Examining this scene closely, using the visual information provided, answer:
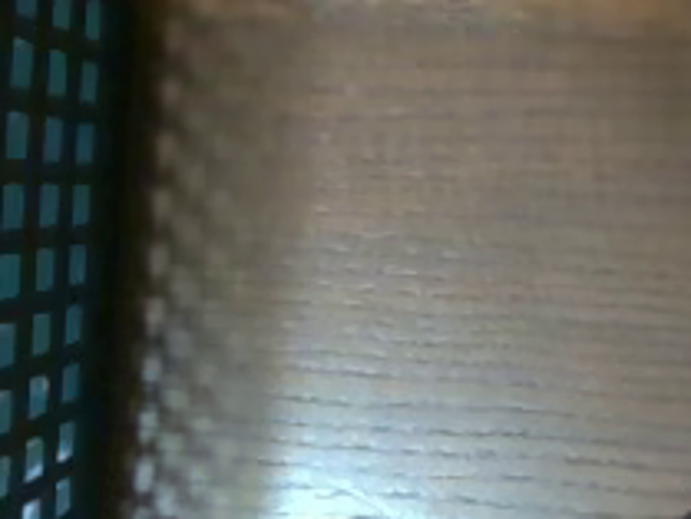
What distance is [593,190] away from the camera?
22.6cm

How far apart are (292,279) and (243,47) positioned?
0.051 meters

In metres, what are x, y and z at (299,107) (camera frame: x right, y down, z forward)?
(-0.009, -0.033, 0.240)

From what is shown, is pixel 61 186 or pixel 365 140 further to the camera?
pixel 365 140

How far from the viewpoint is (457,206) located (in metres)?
0.233

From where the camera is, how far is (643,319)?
225 millimetres

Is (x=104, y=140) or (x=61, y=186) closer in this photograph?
(x=61, y=186)

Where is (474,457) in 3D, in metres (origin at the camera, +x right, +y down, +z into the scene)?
(0.029, 0.044, 0.235)

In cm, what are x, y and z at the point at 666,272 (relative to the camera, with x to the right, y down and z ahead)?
(6.9, 0.3, 22.4)

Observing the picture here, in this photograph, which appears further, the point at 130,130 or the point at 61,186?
the point at 130,130

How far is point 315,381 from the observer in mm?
243

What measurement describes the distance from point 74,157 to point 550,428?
0.370 feet

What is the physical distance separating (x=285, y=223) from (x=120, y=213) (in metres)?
0.037

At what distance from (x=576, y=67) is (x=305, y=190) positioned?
0.211 feet

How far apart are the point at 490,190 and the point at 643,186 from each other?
0.033m

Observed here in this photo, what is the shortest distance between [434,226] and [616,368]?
0.165ft

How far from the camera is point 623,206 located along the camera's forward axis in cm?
22.5

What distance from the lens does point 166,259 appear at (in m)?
0.249

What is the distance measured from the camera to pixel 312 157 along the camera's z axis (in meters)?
0.240

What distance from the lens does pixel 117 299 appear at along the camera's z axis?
252mm

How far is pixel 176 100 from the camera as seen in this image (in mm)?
246
